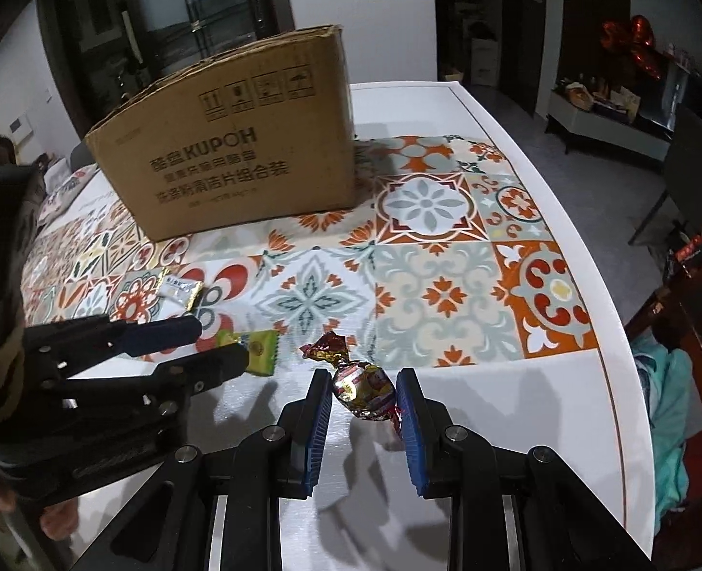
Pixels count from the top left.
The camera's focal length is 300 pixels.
Question: Report the depth difference of point [495, 258] with respect to point [203, 88]. (in centimetres)
Answer: The gap is 5.0 centimeters.

Question: How far is point [318, 136] located from point [203, 88] (centimetres)?
Answer: Roughly 9.4 centimeters in a straight line.

Question: Estimate the distance that separates point [477, 306] and point [274, 364]. (in centimetres)
Answer: It comes to 13.6 centimeters.

Question: Need to know how much deeper point [476, 239] is than point [274, 364]. (in centimetres)
Answer: That's about 3.9 centimeters.

Question: In three-dimensional space, how far apart are point [495, 258] and point [287, 90] (centimetres)?
Answer: I get 19.0 centimeters.

